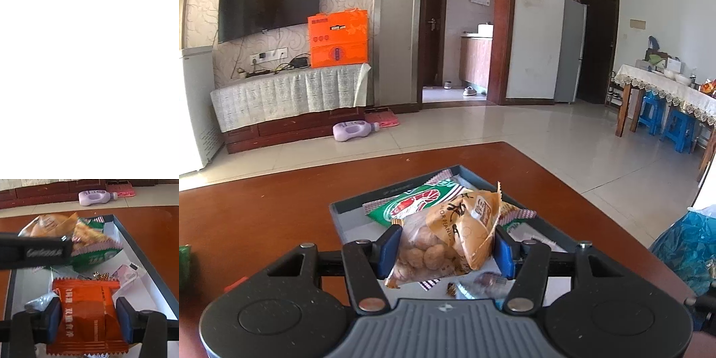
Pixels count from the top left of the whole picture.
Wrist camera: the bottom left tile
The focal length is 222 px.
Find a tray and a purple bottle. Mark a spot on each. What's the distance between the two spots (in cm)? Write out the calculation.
Tray: at (145, 260), depth ~ 28.2 cm
Purple bottle: at (96, 197), depth ~ 183.1 cm
Gap in the image plane ~ 44.2 cm
Depth gap = 183.1 - 28.2 = 154.9 cm
Total distance = sqrt(gap in the image plane**2 + depth gap**2) = sqrt(44.2**2 + 154.9**2) = 161.1 cm
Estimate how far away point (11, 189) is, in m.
1.94
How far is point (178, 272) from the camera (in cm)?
30.6
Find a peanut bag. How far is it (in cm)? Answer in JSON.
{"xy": [48, 225], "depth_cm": 22.8}
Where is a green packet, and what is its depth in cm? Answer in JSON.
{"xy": [96, 255], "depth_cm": 27.3}
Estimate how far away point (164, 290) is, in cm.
22.9
